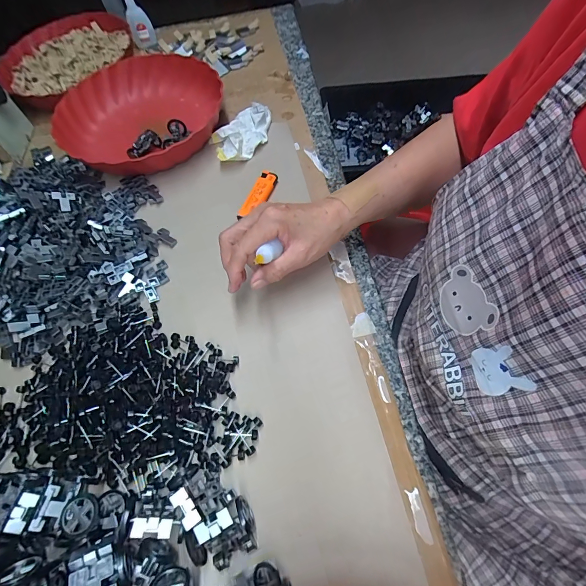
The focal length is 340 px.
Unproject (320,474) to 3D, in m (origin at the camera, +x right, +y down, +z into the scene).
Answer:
(0.023, 0.156, 0.290)

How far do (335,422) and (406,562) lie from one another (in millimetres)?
111

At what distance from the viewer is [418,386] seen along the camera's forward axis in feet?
1.133

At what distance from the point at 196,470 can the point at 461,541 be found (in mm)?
259

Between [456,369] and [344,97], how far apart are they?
28.82 inches

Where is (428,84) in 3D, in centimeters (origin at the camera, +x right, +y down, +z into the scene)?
(32.6, -50.3, 81.3)

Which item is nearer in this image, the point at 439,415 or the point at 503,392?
the point at 503,392

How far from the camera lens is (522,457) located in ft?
0.676

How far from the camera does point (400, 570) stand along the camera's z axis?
251 millimetres

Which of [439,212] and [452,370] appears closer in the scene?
[452,370]

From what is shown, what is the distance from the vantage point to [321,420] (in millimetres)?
311

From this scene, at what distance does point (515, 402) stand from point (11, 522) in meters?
0.379

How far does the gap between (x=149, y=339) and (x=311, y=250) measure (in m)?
0.193

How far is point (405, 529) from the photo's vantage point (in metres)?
0.264

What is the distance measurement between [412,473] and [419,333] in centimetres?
11.8

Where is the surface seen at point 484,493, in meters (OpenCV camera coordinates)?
(0.174, 0.183, 0.306)

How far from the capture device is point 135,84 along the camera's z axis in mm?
532

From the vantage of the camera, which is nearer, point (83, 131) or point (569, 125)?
point (569, 125)

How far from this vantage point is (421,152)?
375mm

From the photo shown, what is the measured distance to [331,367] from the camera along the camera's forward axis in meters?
0.334

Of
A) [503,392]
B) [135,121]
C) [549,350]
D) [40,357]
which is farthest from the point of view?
[135,121]

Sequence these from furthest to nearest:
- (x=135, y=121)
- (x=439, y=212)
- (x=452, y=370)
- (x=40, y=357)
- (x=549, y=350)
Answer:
1. (x=135, y=121)
2. (x=40, y=357)
3. (x=439, y=212)
4. (x=452, y=370)
5. (x=549, y=350)

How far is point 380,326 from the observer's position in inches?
14.03
